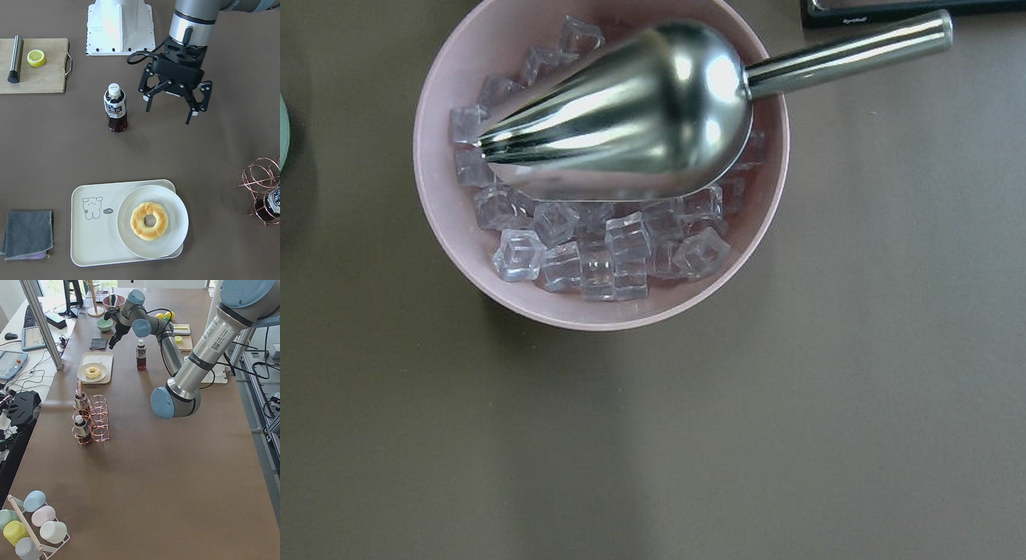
From the camera's point of view, which is nearer: the metal scoop at 619,110 or the spot at pixel 288,110? -> metal scoop at 619,110
Compare the depth of the spot at pixel 499,291 and the spot at pixel 615,358; which is closer to the camera? -> spot at pixel 499,291
the depth at the spot at pixel 285,422 in millimetres? No need to be exact. Number only. -> 389
Looking at this photo, what's the depth of the spot at pixel 768,43 in millimetres? No need to be exact. Number only. -> 391
How far from the camera would you say the spot at pixel 805,489 is in millimetres? No need to be exact. Number only. -> 374
